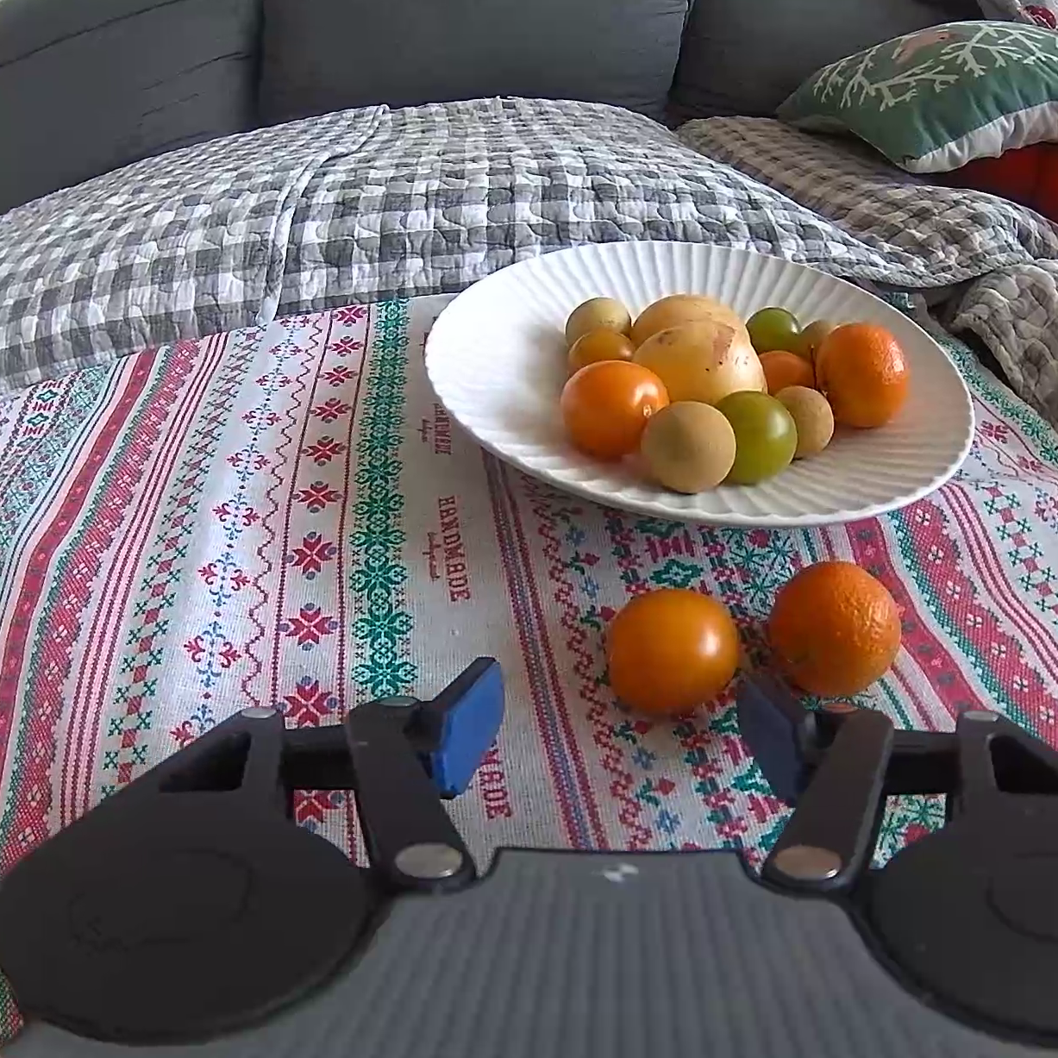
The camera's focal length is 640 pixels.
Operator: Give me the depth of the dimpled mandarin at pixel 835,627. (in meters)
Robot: 0.158 m
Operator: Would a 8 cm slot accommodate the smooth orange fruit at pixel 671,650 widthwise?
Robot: yes
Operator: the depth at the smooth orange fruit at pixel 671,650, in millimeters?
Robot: 158 mm
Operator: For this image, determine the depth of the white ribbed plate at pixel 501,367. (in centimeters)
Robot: 24.0 cm
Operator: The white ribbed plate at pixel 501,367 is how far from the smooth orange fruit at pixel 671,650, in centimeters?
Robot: 13.6 cm
